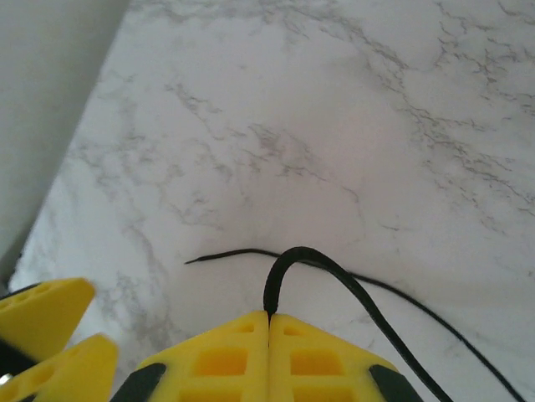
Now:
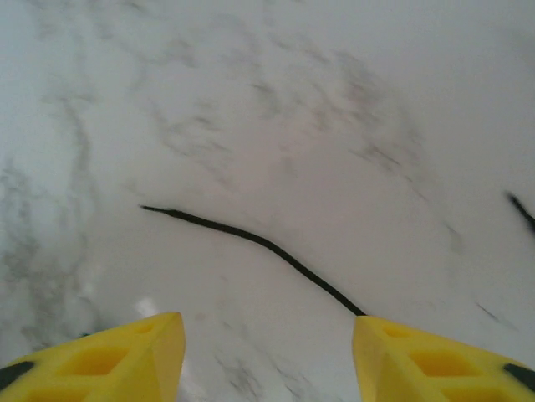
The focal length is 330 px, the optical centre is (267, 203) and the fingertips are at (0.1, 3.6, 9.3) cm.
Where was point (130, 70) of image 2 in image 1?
[155, 194]
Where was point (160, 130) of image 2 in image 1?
[180, 217]
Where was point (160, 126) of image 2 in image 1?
[179, 215]
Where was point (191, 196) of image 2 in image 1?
[207, 244]
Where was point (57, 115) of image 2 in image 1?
[131, 236]
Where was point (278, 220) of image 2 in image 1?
[257, 234]
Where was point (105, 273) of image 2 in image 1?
[183, 310]
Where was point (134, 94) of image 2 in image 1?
[161, 205]
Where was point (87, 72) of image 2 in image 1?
[136, 206]
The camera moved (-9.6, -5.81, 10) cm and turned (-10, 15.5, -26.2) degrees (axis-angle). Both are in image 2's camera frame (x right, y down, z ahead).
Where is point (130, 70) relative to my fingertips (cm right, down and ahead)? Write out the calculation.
Same point in image 1: (155, 194)
Lens distortion: small
With the camera's turn undone = (155, 194) rotated by (10, -15.5, 26.2) degrees = (73, 51)
Parallax in x = 73 - 130 = -57 px
Pixels from centre = 73 - 267 = -194 px
Depth = (focal length × move right - pixels from centre × move ahead) / parallax = (330 × (-9.6) - (-194) × 10) / (-57) = (-3168 - (-1940)) / (-57) = -1228 / (-57) = 21.5 cm
Right of the camera = (x - centre x) × depth / focal length = (130 - 267) × 21.5 / 330 = -8.9 cm
Down from the camera = (y - centre y) × depth / focal length = (70 - 203) × 21.5 / 330 = -8.7 cm
Offset = (right, down, depth) - fingertips = (-8.9, -8.7, 21.5) - (0.1, 3.6, 9.3) = (-9.0, -12.3, 12.2) cm
If I closed now, would that point be between the fingertips? no
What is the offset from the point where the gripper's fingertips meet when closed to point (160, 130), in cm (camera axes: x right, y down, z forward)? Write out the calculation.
Same point in image 1: (180, 217)
Lens distortion: small
With the camera's turn undone = (180, 217) rotated by (10, -15.5, 26.2) degrees = (92, 91)
Parallax in x = 92 - 160 = -68 px
Pixels from centre = 92 - 267 = -175 px
Depth = (focal length × move right - pixels from centre × move ahead) / parallax = (330 × (-9.6) - (-175) × 10) / (-68) = (-3168 - (-1750)) / (-68) = -1418 / (-68) = 20.9 cm
Right of the camera = (x - centre x) × depth / focal length = (160 - 267) × 20.9 / 330 = -6.8 cm
Down from the camera = (y - centre y) × depth / focal length = (130 - 203) × 20.9 / 330 = -4.6 cm
Offset = (right, down, depth) - fingertips = (-6.8, -4.6, 20.9) - (0.1, 3.6, 9.3) = (-6.9, -8.2, 11.6) cm
If I closed now, would that point be between the fingertips? no
